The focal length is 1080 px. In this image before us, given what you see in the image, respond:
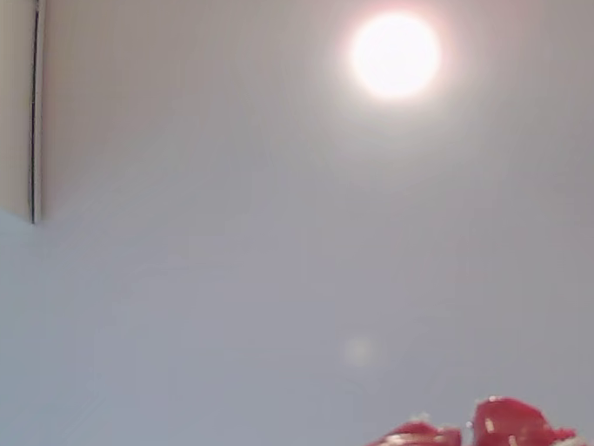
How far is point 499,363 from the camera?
1.282 meters

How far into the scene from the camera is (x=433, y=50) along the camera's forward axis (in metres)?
1.354

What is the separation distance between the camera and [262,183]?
4.556 feet

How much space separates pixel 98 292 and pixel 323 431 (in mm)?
358

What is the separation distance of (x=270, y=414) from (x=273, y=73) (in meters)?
0.441

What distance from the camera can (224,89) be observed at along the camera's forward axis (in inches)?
55.88

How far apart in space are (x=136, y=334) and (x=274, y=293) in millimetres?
196

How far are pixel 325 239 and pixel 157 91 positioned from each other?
1.028 feet

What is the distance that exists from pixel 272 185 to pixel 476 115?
0.899ft

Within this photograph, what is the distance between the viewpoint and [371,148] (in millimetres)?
1358

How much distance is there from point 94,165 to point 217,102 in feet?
0.637

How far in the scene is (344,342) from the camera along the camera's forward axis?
1334mm

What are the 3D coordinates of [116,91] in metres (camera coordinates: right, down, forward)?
(-0.250, -0.180, 1.461)

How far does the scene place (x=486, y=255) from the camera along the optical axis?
1.303 m

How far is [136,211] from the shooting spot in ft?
4.686

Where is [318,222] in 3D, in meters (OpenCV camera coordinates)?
(0.027, -0.001, 1.362)

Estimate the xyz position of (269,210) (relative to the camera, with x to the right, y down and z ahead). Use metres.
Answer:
(-0.036, -0.016, 1.381)

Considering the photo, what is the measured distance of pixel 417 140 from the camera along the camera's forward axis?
1344mm
